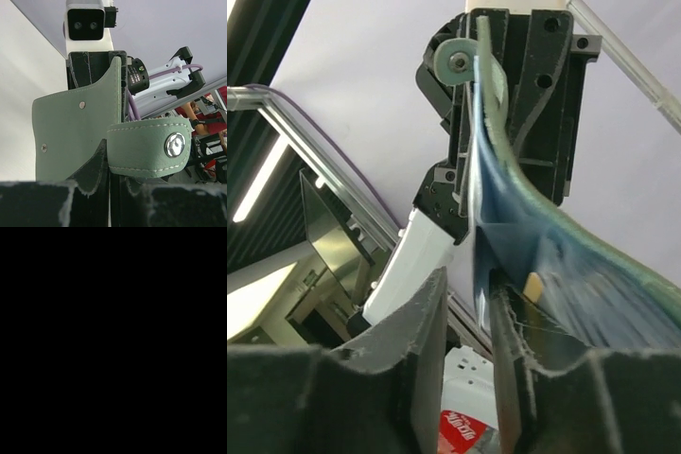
Prompt: gripper has to go left to reach the holder at pixel (602,284)?
Response: No.

Prompt: Report the depth value at the holder at pixel (602,284). Give it in meters.
Response: 0.120

